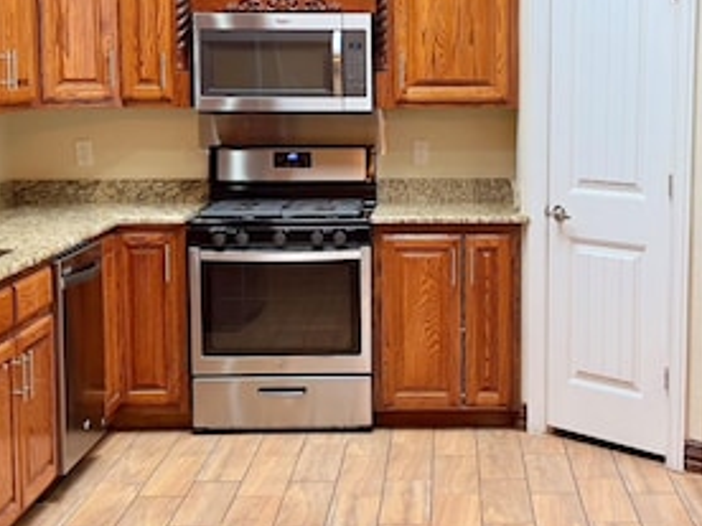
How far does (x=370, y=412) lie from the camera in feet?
17.3

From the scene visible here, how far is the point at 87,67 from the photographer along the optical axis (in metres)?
5.31

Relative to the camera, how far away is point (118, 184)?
586 centimetres

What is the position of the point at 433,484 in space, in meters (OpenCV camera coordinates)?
(0.30, 0.80, 4.62)

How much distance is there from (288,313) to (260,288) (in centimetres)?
16

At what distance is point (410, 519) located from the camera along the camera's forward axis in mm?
4270

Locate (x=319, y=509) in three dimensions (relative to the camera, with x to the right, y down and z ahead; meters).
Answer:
(-0.11, 0.84, 4.41)

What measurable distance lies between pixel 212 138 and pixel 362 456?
1.69 metres

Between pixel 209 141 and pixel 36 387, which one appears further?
pixel 209 141

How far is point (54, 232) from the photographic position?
484 centimetres

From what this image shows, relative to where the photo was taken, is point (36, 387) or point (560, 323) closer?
point (36, 387)

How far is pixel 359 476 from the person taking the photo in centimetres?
474

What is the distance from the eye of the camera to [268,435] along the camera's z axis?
529cm

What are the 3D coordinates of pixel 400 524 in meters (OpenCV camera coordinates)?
(0.17, 0.86, 4.23)

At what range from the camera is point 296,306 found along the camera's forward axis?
522 cm

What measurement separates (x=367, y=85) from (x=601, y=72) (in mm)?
1047

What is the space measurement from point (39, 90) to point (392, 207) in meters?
1.53

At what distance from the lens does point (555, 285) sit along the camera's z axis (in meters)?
5.06

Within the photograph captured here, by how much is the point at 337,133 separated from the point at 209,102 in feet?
2.13

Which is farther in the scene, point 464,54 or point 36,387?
point 464,54

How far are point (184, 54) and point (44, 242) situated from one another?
1205 mm
